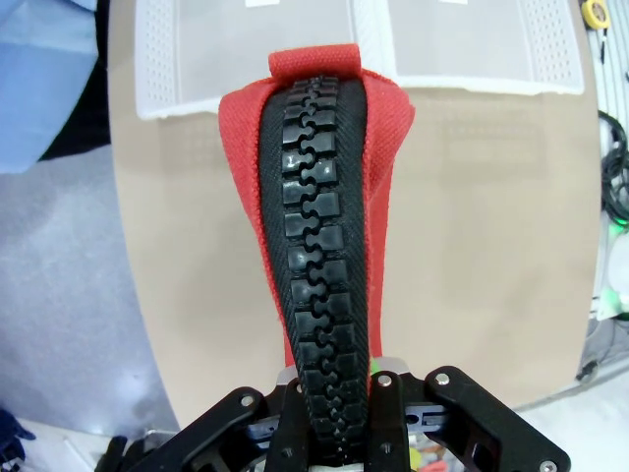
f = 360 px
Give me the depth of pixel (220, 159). It's about 0.348 m away.
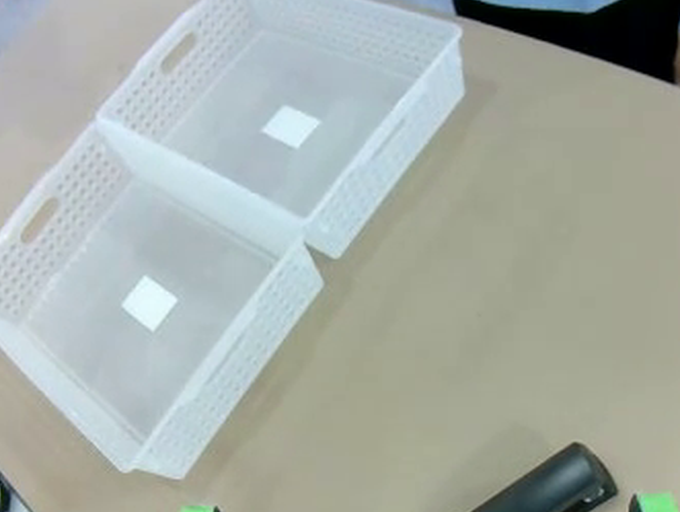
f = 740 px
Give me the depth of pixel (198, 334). It's about 0.612 m away.
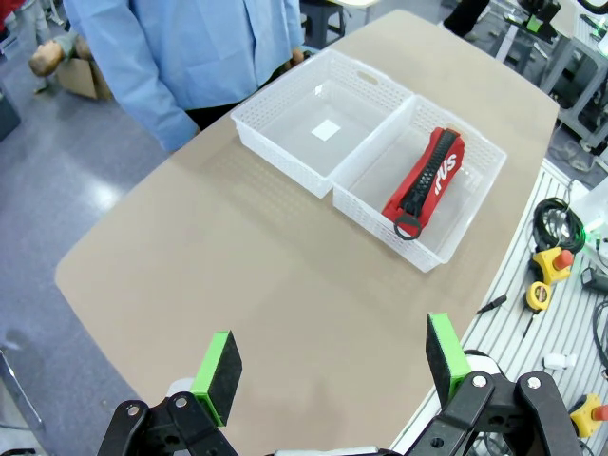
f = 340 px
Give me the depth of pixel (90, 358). It's about 1.257 m away.
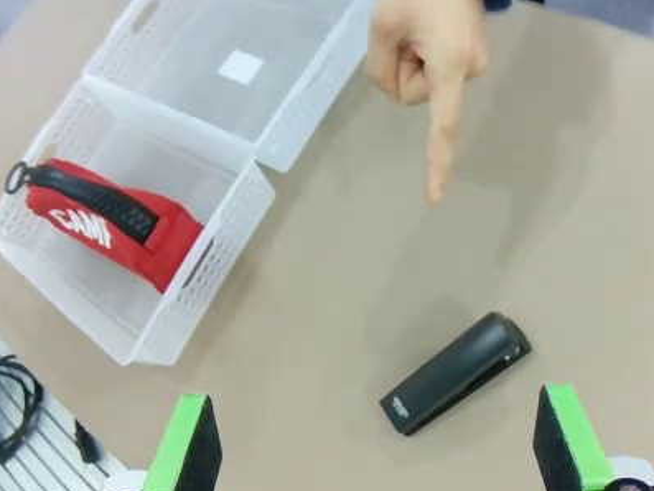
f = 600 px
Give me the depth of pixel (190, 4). It's about 0.712 m away.
